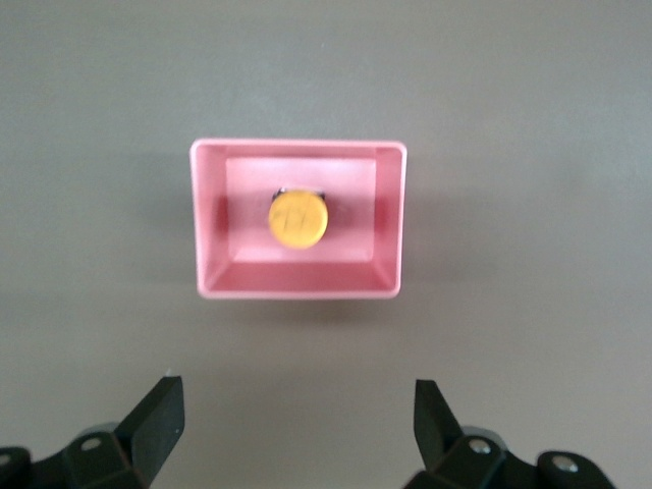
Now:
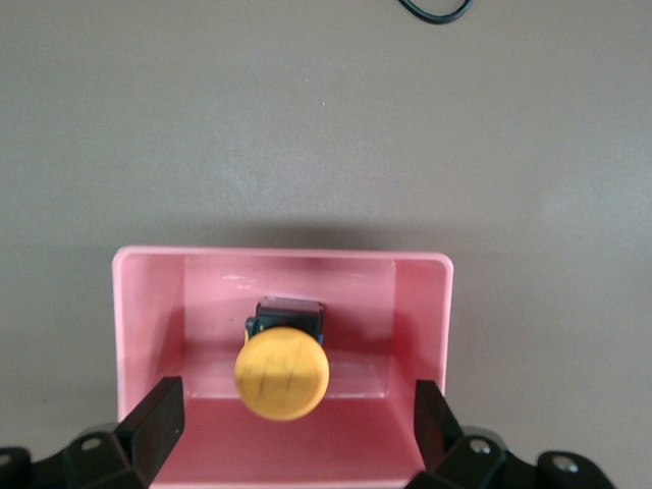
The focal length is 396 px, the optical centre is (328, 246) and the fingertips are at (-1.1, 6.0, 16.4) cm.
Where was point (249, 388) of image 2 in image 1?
[278, 225]
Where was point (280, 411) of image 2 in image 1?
[297, 240]
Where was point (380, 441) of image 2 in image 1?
[364, 279]
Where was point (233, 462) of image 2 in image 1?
[267, 287]
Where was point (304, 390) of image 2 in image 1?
[311, 227]
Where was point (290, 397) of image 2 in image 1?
[303, 232]
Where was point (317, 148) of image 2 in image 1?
[318, 78]
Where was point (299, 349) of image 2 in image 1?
[308, 201]
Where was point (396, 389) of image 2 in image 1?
[376, 254]
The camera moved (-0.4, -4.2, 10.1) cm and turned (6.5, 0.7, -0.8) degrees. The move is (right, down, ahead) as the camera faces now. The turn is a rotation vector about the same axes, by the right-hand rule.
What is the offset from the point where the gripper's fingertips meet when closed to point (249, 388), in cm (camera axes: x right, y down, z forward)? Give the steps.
Match in image 1: (278, 225)
Lens distortion: small
With the camera's turn undone = (278, 225) rotated by (-6.5, -0.7, 0.8) degrees = (273, 269)
Shift in y = 269 - 388 = -119 px
Pixels from centre = 269 - 246 = 23 px
Depth = (focal length × move down - pixels from centre × move ahead) / shift = (396 × (-4.2) - 23 × 10.1) / (-119) = (-1663.2 - 232.3) / (-119) = -1895.5 / (-119) = 15.9 cm
Right of the camera = (x - centre x) × depth / focal length = (249 - 328) × 15.9 / 396 = -3.2 cm
Down from the camera = (y - centre y) × depth / focal length = (388 - 246) × 15.9 / 396 = 5.7 cm
Offset = (right, down, depth) - fingertips = (-3.2, 5.7, 15.9) - (-1.1, 6.0, 16.4) = (-2.1, -0.3, -0.5) cm
If I closed now, would that point be between the fingertips? maybe
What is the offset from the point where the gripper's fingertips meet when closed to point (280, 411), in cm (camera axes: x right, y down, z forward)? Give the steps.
Match in image 1: (297, 240)
Lens distortion: small
With the camera's turn undone = (297, 240) rotated by (-6.5, -0.7, 0.8) degrees = (292, 285)
Shift in y = 285 - 411 = -126 px
Pixels from centre = 285 - 246 = 39 px
Depth = (focal length × move down - pixels from centre × move ahead) / shift = (396 × (-4.2) - 39 × 10.1) / (-126) = (-1663.2 - 393.9) / (-126) = -2057.1 / (-126) = 16.3 cm
Right of the camera = (x - centre x) × depth / focal length = (280 - 328) × 16.3 / 396 = -2.0 cm
Down from the camera = (y - centre y) × depth / focal length = (411 - 246) × 16.3 / 396 = 6.8 cm
Offset = (right, down, depth) - fingertips = (-2.0, 6.8, 16.3) - (-1.1, 6.0, 16.4) = (-0.9, 0.8, -0.1) cm
If I closed now, would that point be between the fingertips? yes
